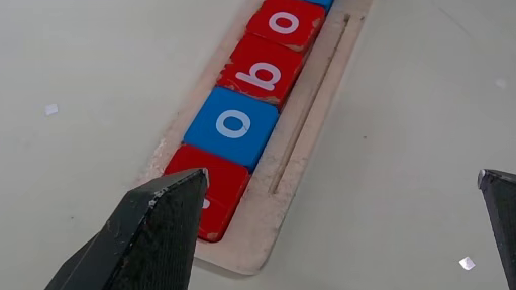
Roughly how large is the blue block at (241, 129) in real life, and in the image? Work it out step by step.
Real size ≈ 3.2 cm
Endpoints: (199, 111), (267, 140)
Apparent size = √((267 - 199)² + (140 - 111)²) = 74 px
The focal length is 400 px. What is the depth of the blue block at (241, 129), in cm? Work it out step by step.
Distance = focal length × real size / apparent size = 400 × 3.2 / 74 = 17.3 cm
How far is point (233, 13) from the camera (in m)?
0.210
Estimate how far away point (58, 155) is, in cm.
16.7
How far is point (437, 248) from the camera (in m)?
0.158
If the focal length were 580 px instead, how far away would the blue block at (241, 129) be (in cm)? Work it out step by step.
Distance = focal length × real size / apparent size = 580 × 3.2 / 74 = 25.1 cm
